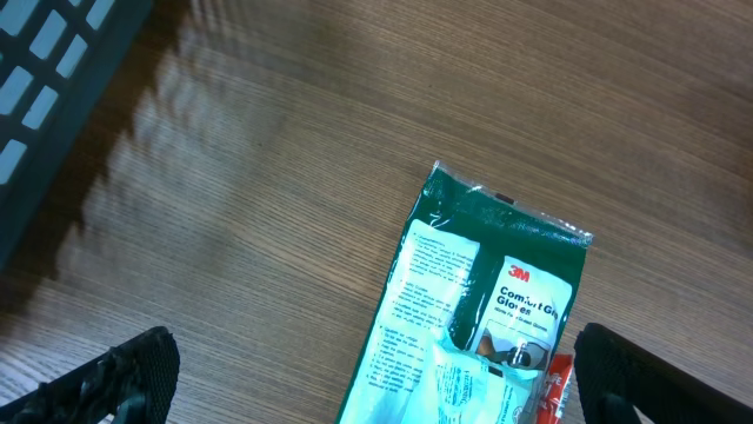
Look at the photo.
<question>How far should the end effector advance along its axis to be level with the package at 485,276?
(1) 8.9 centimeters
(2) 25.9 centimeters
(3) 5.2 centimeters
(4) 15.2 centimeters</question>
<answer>(4) 15.2 centimeters</answer>
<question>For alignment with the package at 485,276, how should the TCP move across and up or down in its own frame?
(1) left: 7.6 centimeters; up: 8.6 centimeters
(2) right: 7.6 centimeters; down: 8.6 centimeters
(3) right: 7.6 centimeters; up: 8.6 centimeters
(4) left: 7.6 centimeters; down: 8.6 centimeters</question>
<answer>(2) right: 7.6 centimeters; down: 8.6 centimeters</answer>
